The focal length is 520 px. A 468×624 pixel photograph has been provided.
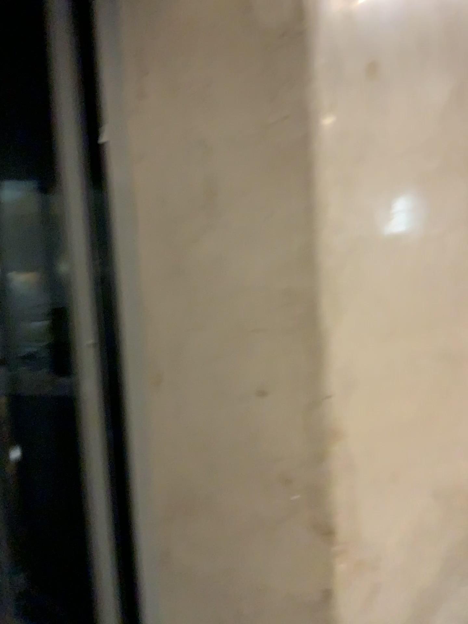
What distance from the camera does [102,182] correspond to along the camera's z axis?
5.18 feet

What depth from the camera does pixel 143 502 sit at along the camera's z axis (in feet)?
5.43

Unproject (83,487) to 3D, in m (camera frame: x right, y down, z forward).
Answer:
(-0.49, 0.57, 1.67)

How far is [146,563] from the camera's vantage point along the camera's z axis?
1.68 metres

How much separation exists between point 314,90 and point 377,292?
0.56 m

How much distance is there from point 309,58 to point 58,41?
764 millimetres

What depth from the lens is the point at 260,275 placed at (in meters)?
1.38

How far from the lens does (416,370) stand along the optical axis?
1643 mm

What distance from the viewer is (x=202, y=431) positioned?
1531mm

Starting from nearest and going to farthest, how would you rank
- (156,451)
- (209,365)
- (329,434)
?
1. (329,434)
2. (209,365)
3. (156,451)

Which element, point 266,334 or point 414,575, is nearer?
point 266,334

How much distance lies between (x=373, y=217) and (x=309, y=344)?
40 cm

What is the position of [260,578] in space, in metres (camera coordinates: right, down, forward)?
(0.07, 0.76, 1.48)

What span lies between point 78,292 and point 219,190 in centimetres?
54

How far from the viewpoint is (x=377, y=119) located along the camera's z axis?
1.43 m

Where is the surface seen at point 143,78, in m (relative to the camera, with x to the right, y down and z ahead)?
(-0.26, -0.67, 1.50)

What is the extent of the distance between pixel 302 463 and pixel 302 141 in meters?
0.82

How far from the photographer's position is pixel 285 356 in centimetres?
137

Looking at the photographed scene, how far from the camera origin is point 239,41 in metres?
1.33

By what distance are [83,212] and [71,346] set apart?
0.41 metres

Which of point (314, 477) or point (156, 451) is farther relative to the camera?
point (156, 451)

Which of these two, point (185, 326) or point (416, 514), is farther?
point (416, 514)

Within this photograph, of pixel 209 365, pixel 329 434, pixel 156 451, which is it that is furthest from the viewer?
pixel 156 451
